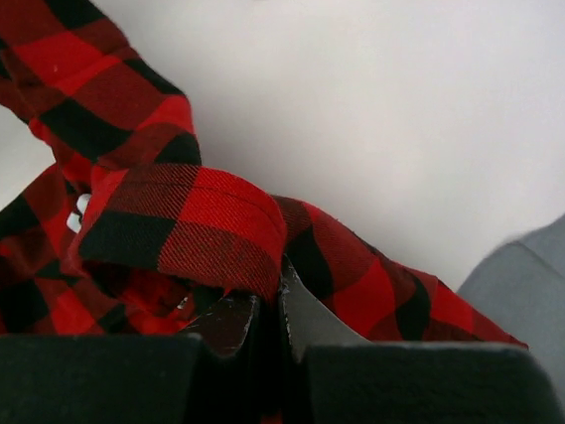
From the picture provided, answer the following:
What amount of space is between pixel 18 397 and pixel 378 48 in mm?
453

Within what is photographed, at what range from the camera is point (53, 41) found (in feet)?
0.636

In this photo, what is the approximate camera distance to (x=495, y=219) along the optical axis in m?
0.379

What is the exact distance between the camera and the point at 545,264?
1.201 ft

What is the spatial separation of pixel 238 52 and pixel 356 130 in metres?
0.155

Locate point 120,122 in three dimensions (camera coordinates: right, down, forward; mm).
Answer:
(-78, -43, 186)

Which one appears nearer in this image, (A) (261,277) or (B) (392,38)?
(A) (261,277)

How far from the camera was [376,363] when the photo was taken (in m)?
0.033

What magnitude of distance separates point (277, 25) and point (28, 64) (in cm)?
29.8

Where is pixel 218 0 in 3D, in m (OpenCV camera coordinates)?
(-0.072, -0.239, 0.435)

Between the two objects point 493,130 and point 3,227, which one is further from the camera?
point 493,130

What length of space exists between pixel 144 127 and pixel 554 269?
0.382 metres

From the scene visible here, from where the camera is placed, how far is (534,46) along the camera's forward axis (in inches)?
16.50

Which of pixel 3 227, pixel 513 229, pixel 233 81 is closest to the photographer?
pixel 3 227

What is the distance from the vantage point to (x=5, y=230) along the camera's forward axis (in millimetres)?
337

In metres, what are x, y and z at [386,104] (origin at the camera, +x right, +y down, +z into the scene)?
(0.109, -0.112, 0.406)

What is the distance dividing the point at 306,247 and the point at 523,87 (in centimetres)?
37.8

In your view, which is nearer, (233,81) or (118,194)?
(118,194)

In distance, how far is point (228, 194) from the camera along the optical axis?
0.115 metres

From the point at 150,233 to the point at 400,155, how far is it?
332 millimetres

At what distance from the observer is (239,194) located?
0.382 ft

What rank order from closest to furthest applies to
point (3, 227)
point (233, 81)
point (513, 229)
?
point (3, 227)
point (513, 229)
point (233, 81)

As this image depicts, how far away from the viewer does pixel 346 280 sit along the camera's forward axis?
0.560ft
